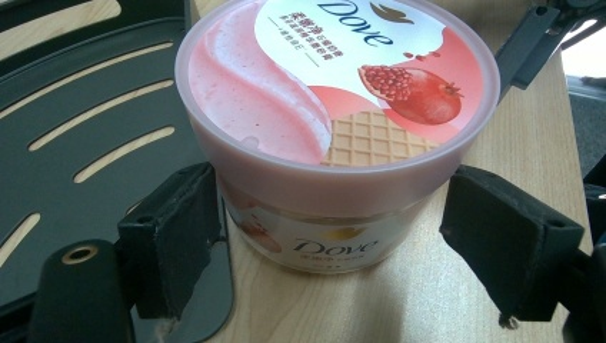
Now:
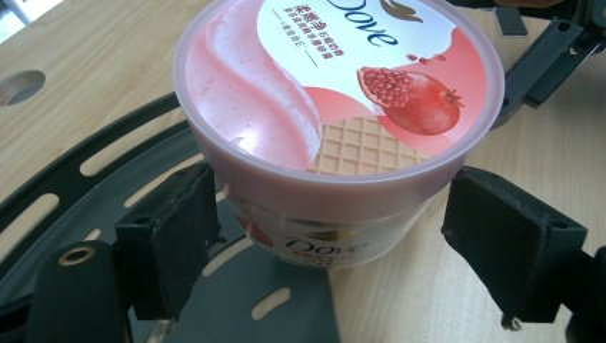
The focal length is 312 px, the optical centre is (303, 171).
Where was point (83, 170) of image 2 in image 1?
out of view
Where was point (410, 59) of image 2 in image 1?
moved
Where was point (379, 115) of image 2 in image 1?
moved
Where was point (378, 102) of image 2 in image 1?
moved
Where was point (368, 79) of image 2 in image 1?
moved
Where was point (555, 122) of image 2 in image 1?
[471, 25]
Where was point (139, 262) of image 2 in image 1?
on the gripper
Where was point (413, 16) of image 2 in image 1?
moved
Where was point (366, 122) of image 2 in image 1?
moved
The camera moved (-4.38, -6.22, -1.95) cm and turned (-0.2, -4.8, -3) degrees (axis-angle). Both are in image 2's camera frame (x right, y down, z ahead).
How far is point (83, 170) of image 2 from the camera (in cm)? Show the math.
Same point in image 1: out of view, so can't triangulate
Depth by eye ≈ 21.8 cm
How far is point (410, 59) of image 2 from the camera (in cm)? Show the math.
Same point in image 1: it moved, so can't triangulate
Depth by eye ≈ 8.0 cm
